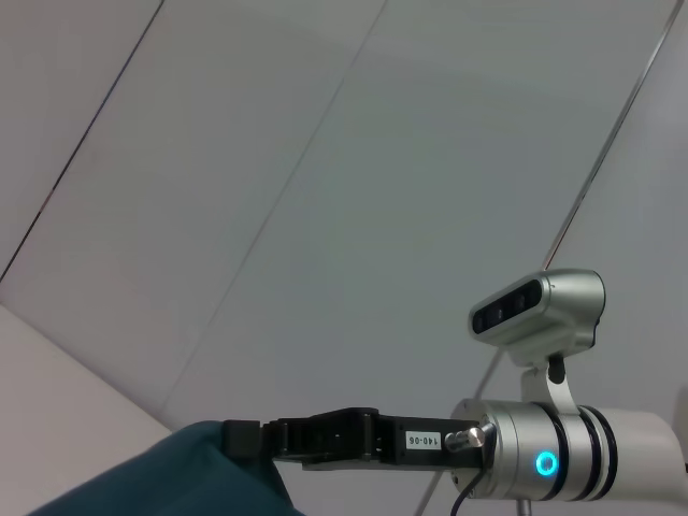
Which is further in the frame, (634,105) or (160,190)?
(160,190)

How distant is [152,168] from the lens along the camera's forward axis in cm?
107.2

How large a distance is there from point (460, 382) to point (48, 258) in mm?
709

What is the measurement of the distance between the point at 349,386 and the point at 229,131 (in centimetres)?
45.2

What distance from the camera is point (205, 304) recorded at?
0.971 meters

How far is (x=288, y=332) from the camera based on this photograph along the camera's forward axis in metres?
0.909

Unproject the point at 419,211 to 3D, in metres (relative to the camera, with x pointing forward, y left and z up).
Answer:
(0.884, -0.112, 0.070)

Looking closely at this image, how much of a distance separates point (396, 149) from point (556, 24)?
0.873 feet

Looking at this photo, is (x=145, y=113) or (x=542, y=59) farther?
(x=145, y=113)

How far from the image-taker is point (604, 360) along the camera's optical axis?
0.750 m

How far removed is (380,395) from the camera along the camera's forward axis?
2.748 ft

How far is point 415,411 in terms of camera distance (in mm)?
815

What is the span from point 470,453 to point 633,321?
1.472ft

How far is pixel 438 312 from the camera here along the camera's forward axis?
0.838 metres

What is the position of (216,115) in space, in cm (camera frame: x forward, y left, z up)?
(105.4, 19.3, 23.6)

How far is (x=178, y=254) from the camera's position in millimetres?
1012

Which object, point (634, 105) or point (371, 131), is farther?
point (371, 131)
